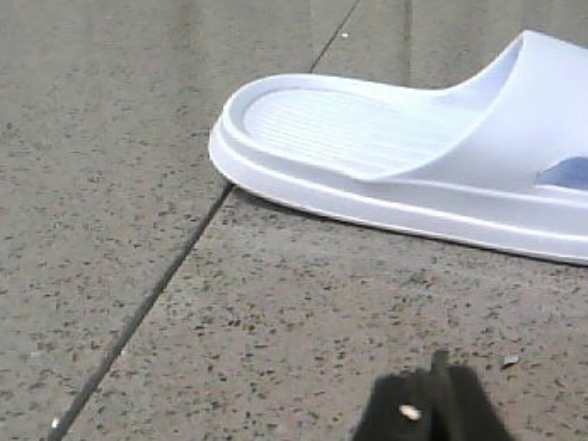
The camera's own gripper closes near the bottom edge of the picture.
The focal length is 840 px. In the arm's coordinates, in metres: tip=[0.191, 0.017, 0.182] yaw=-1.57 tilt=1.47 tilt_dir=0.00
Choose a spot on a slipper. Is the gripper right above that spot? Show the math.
Slipper: pixel (571, 152)
Where the gripper would land: below the image
Offset right in the image: about 0.052 m
Offset up in the image: about 0.188 m
Image right, in the arm's axes = (cos(yaw), sin(yaw)) = (cos(-1.57), sin(-1.57)) = (0.001, -1.000)
Image up, in the arm's axes = (-sin(yaw), cos(yaw)) = (1.000, 0.001)
Move = offset right * image right + offset up * image up = 0.052 * (0.001, -1.000) + 0.188 * (1.000, 0.001) = (0.188, -0.052) m
New position = tip + move = (0.191, 0.017) + (0.188, -0.052) = (0.379, -0.035) m
Distance to move = sqrt(0.188^2 + (-0.052)^2) = 0.195 m
Lined up (within 0.02 m)? 0.195 >= 0.02, so no
